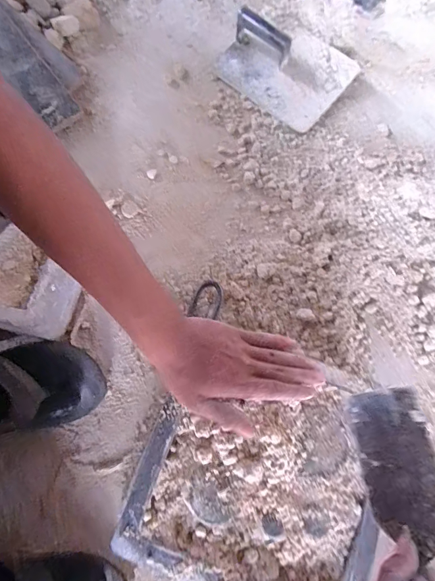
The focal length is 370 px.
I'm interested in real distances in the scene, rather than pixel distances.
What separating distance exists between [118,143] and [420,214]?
0.478 m

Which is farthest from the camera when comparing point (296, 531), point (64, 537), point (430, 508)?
point (64, 537)

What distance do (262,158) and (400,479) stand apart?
484mm

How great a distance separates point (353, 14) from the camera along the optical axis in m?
0.627

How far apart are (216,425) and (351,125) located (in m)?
0.537

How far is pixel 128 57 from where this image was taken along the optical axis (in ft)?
2.169

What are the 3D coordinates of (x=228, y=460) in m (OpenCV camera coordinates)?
(0.010, 0.169, 0.372)

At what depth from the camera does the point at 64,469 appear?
47.9cm

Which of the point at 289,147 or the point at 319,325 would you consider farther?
the point at 289,147

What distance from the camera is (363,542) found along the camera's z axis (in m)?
0.364

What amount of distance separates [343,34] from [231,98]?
22.0 cm

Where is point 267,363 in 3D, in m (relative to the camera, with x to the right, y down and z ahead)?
(0.052, 0.076, 0.388)

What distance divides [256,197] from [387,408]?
0.378 m

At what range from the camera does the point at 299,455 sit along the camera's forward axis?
38.2 cm

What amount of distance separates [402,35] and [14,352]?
2.571ft

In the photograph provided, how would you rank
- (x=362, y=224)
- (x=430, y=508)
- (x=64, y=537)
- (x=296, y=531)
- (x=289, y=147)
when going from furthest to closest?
(x=289, y=147), (x=362, y=224), (x=64, y=537), (x=296, y=531), (x=430, y=508)

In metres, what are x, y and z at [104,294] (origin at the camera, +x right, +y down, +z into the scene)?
(-0.096, 0.004, 0.316)

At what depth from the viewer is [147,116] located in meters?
0.629

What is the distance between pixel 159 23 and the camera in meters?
0.687

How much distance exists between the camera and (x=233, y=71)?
2.126 ft

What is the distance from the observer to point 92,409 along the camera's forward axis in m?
0.492

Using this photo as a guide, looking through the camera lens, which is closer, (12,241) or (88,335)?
(12,241)
